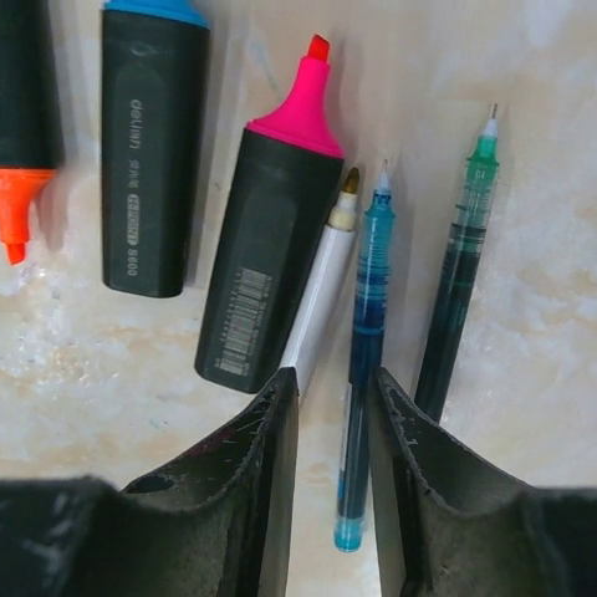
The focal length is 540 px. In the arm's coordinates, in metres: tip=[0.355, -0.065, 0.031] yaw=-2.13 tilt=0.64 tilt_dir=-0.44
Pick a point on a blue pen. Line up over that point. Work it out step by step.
Blue pen: at (372, 276)
Spot straight below the gripper: (340, 355)
Gap right in the picture ≈ 0.010 m
Gap up in the picture ≈ 0.027 m
Picture right, in the arm's axes = (cos(yaw), sin(yaw)) = (cos(-2.13), sin(-2.13)) = (-0.531, -0.848)
Picture up, in the arm's axes = (-sin(yaw), cos(yaw)) = (0.848, -0.531)
Move = gap right * picture right + gap up * picture up = 0.010 * (-0.531, -0.848) + 0.027 * (0.848, -0.531) = (0.018, -0.023) m
Goal = tip + move = (0.355, -0.065) + (0.018, -0.023) = (0.373, -0.088) m
Distance to move = sqrt(0.018^2 + (-0.023)^2) = 0.029 m
Lined up already (within 0.02 m)? 0.029 >= 0.02, so no
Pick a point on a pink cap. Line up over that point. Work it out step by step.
Pink cap: at (295, 124)
Spot straight below the gripper: (340, 355)
Gap right in the picture ≈ -0.010 m
Gap up in the picture ≈ 0.067 m
Picture right, in the arm's axes = (cos(yaw), sin(yaw)) = (cos(-2.13), sin(-2.13)) = (-0.531, -0.848)
Picture up, in the arm's axes = (-sin(yaw), cos(yaw)) = (0.848, -0.531)
Move = gap right * picture right + gap up * picture up = -0.010 * (-0.531, -0.848) + 0.067 * (0.848, -0.531) = (0.062, -0.027) m
Goal = tip + move = (0.355, -0.065) + (0.062, -0.027) = (0.417, -0.092) m
Distance to move = sqrt(0.062^2 + (-0.027)^2) = 0.068 m
Lined up already (within 0.02 m)? 0.068 >= 0.02, so no
